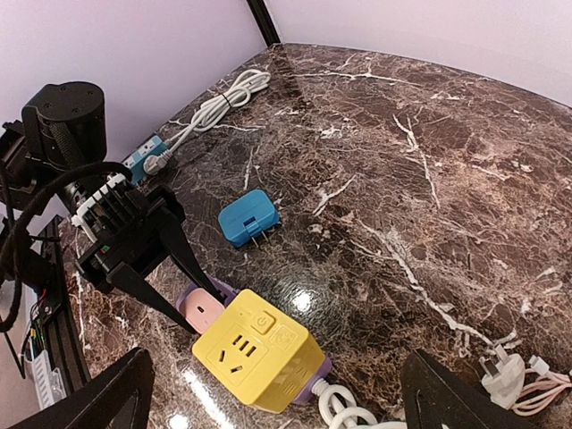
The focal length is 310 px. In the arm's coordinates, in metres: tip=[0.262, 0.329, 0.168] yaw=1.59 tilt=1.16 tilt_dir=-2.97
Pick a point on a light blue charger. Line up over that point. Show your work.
Light blue charger: pixel (245, 219)
Where the gripper would land: (342, 398)
Error right in the image ≈ -0.090 m
Error up in the image ≈ 0.196 m
Image right, in the arm's axes = (cos(yaw), sin(yaw)) = (cos(1.59), sin(1.59)) = (-0.019, 1.000)
Image up, in the arm's axes = (-sin(yaw), cos(yaw)) = (-1.000, -0.019)
Move = error right × image right + error up × image up = -0.090 × (-0.019, 1.000) + 0.196 × (-1.000, -0.019) = (-0.194, -0.094) m
Goal = tip + move = (0.262, 0.329) + (-0.194, -0.094) = (0.068, 0.235) m
Distance to move = √((-0.194)² + (-0.094)²) = 0.216 m
Lined up before moving (within 0.02 m)? 0.216 ≥ 0.02, so no
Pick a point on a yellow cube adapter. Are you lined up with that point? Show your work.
Yellow cube adapter: pixel (259, 352)
Where the gripper would land: (342, 398)
Error right in the image ≈ -0.037 m
Error up in the image ≈ 0.026 m
Image right, in the arm's axes = (cos(yaw), sin(yaw)) = (cos(1.59), sin(1.59)) = (-0.019, 1.000)
Image up, in the arm's axes = (-sin(yaw), cos(yaw)) = (-1.000, -0.019)
Move = error right × image right + error up × image up = -0.037 × (-0.019, 1.000) + 0.026 × (-1.000, -0.019) = (-0.025, -0.037) m
Goal = tip + move = (0.262, 0.329) + (-0.025, -0.037) = (0.237, 0.292) m
Distance to move = √((-0.025)² + (-0.037)²) = 0.045 m
Lined up (within 0.02 m)? 0.045 ≥ 0.02, so no
